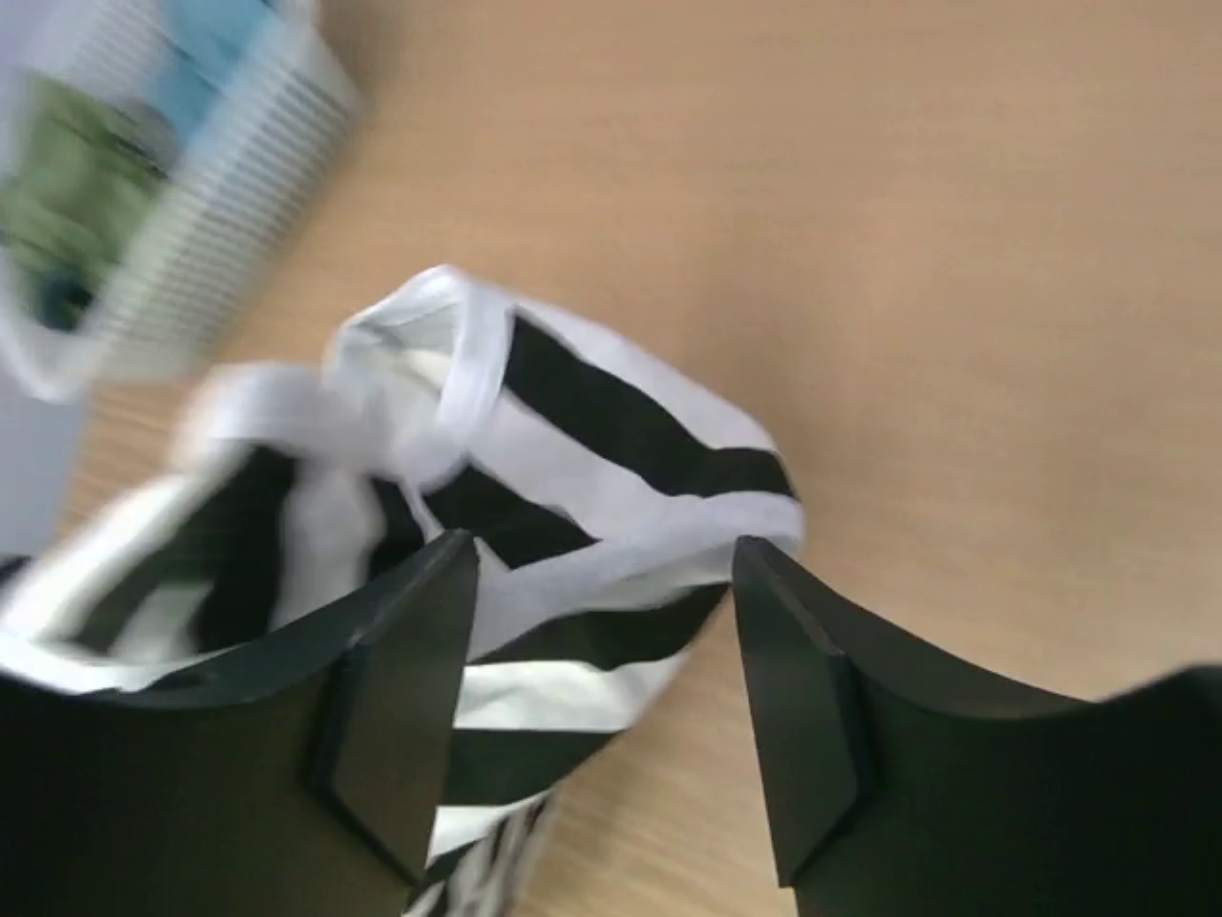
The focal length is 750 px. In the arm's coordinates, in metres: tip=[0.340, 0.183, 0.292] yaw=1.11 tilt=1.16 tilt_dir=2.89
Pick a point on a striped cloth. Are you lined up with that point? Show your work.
Striped cloth: at (468, 405)
Going straight down, the gripper lands at: (718, 577)
Gap right in the image ≈ -0.069 m
Gap up in the image ≈ 0.052 m
Image right, in the arm's axes = (cos(yaw), sin(yaw)) = (cos(1.11), sin(1.11)) = (0.445, 0.896)
Image up, in the arm's axes = (-sin(yaw), cos(yaw)) = (-0.896, 0.445)
Move = gap right · image right + gap up · image up = -0.069 · (0.445, 0.896) + 0.052 · (-0.896, 0.445) = (-0.077, -0.039) m
Goal = tip + move = (0.340, 0.183) + (-0.077, -0.039) = (0.263, 0.144) m
Distance to move = √((-0.077)² + (-0.039)²) = 0.086 m
Lined up (within 0.02 m)? 0.086 ≥ 0.02, so no
